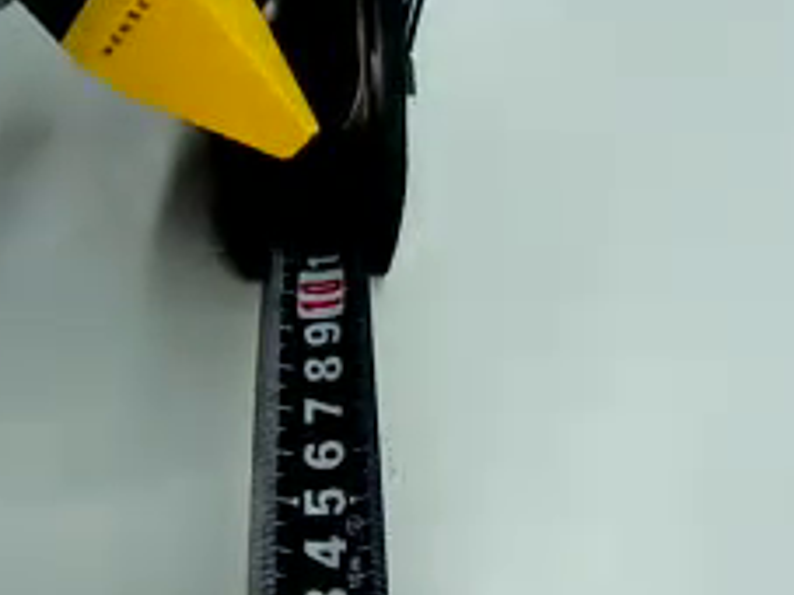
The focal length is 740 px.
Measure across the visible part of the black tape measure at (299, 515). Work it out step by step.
True size ≈ 2.3 cm
Opposite edges: (253, 517), (383, 512)
Size in the image = √((383 - 253)² + (517 - 512)²) = 130 px
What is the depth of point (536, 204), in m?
0.19
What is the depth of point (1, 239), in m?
0.20
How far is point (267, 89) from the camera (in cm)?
12.4
